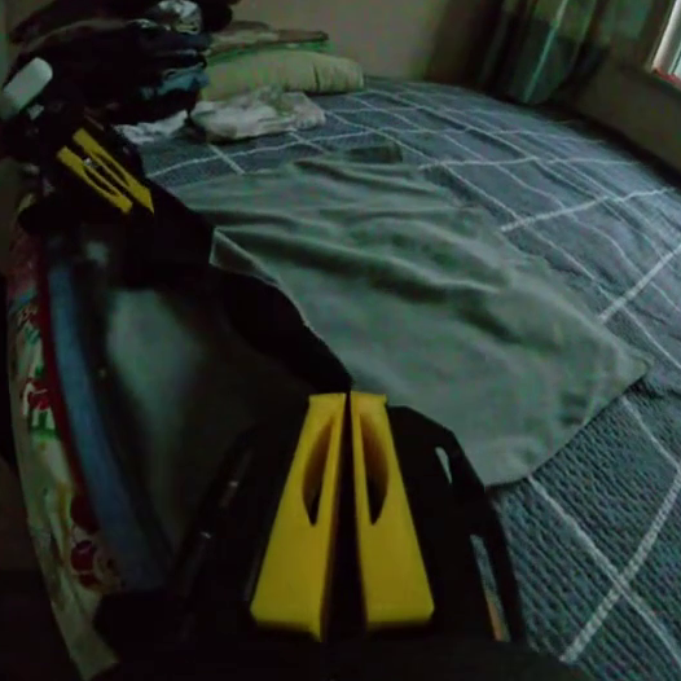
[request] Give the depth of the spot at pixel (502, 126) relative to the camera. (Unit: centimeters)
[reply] From the lens, the spot at pixel (502, 126) is about 127.1 centimeters away.
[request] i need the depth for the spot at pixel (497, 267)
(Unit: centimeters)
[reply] The depth of the spot at pixel (497, 267) is 54.1 centimeters.
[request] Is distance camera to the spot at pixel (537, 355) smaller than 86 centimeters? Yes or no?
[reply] Yes.
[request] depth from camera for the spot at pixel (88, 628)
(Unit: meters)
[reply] Seen from the camera, the spot at pixel (88, 628) lies at a depth of 0.207 meters.
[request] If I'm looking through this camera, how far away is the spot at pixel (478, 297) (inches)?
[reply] From the viewpoint of this photo, the spot at pixel (478, 297) is 18.9 inches away.
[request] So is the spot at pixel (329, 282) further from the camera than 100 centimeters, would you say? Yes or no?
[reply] No.
